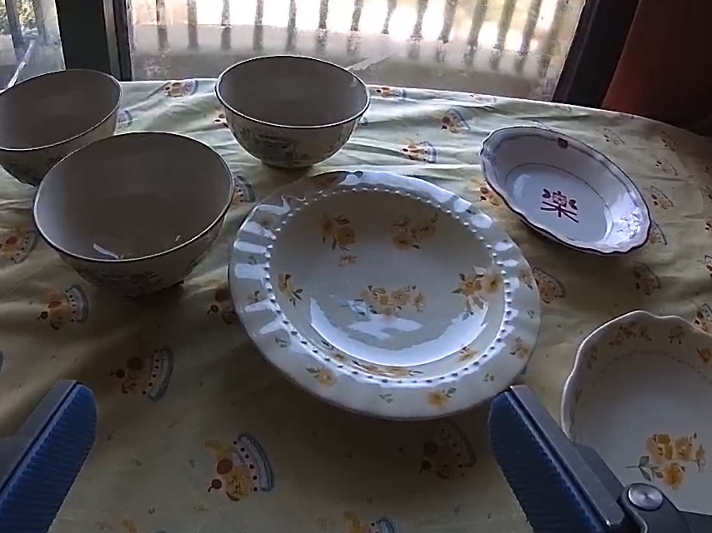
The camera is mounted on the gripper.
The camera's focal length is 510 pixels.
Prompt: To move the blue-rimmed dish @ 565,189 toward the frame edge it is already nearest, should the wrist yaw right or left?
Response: left

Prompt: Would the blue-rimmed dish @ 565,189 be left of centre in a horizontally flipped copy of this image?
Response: yes

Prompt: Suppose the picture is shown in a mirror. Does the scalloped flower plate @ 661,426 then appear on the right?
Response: no

